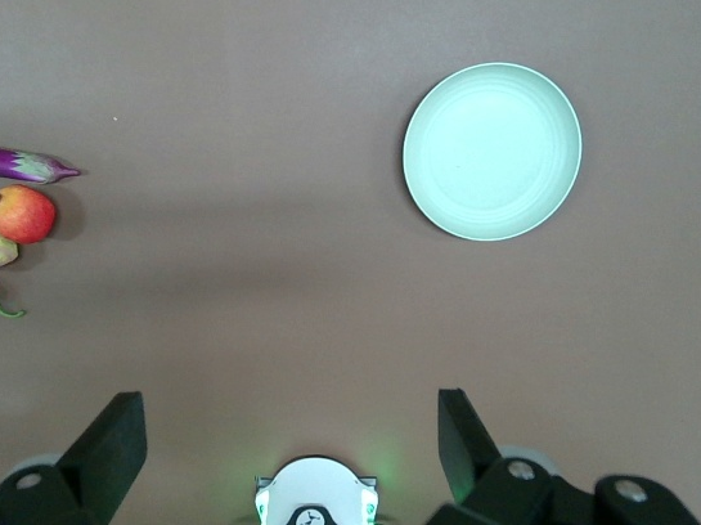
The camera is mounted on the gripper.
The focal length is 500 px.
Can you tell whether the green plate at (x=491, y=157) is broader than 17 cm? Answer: Yes.
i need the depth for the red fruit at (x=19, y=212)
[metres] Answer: Looks like 0.630 m.
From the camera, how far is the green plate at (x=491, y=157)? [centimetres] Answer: The camera is 64.3 cm from the green plate at (x=491, y=157).
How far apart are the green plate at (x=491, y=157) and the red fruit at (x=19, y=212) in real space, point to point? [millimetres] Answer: Approximately 609 mm.
